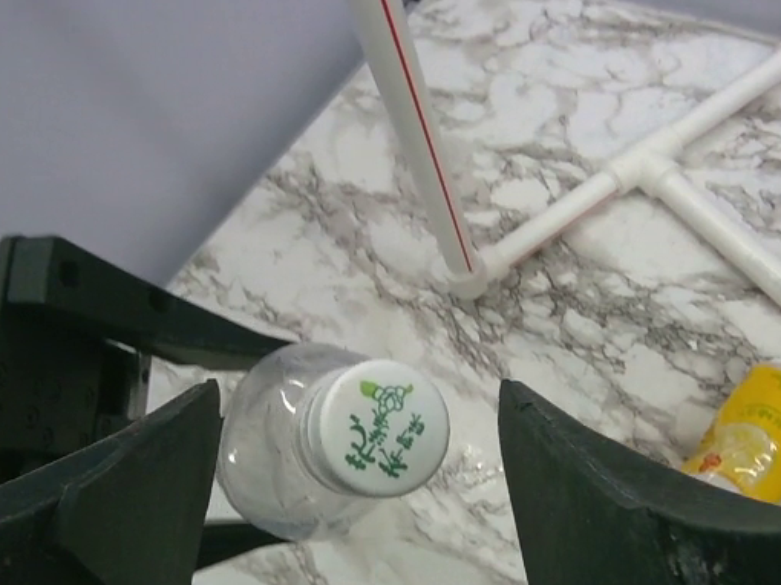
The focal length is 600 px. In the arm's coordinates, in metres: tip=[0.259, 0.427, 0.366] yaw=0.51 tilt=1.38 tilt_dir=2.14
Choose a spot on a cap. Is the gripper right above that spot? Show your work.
Cap: at (377, 437)
Where the gripper would land: (356, 398)
Gap right in the image: about 0.011 m
Gap up in the image: about -0.015 m
Image right, in the arm's axes = (cos(yaw), sin(yaw)) = (cos(0.51), sin(0.51)) = (0.873, 0.488)
Image up, in the arm's axes = (-sin(yaw), cos(yaw)) = (-0.488, 0.873)
Move = gap right * image right + gap up * image up = 0.011 * (0.873, 0.488) + (-0.015) * (-0.488, 0.873) = (0.017, -0.008) m
New position = tip + move = (0.259, 0.427) + (0.017, -0.008) = (0.276, 0.419) m
Distance to move = sqrt(0.017^2 + (-0.008)^2) = 0.019 m
Lined up (within 0.02 m)? 0.019 < 0.02, so yes
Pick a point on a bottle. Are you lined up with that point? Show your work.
Bottle: at (333, 431)
Where the gripper would land: (356, 398)
Gap right in the image: about 0.003 m
Gap up in the image: about -0.015 m
Image right, in the arm's axes = (cos(yaw), sin(yaw)) = (cos(0.51), sin(0.51)) = (0.873, 0.488)
Image up, in the arm's axes = (-sin(yaw), cos(yaw)) = (-0.488, 0.873)
Move = gap right * image right + gap up * image up = 0.003 * (0.873, 0.488) + (-0.015) * (-0.488, 0.873) = (0.010, -0.012) m
New position = tip + move = (0.259, 0.427) + (0.010, -0.012) = (0.269, 0.415) m
Distance to move = sqrt(0.010^2 + (-0.012)^2) = 0.016 m
Lined up (within 0.02 m)? 0.016 < 0.02, so yes
